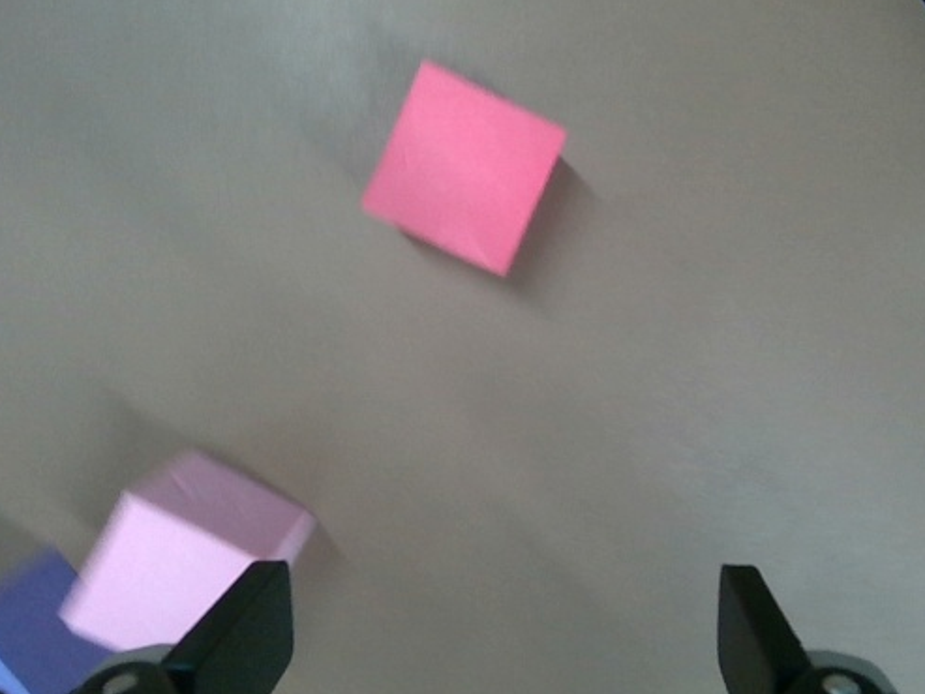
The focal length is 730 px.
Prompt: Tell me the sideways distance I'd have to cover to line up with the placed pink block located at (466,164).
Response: 0.8 in left

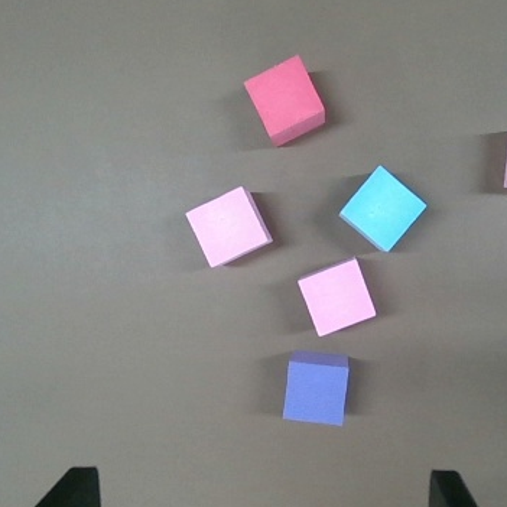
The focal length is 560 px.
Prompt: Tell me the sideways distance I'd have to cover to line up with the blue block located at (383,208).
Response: 3.6 in right

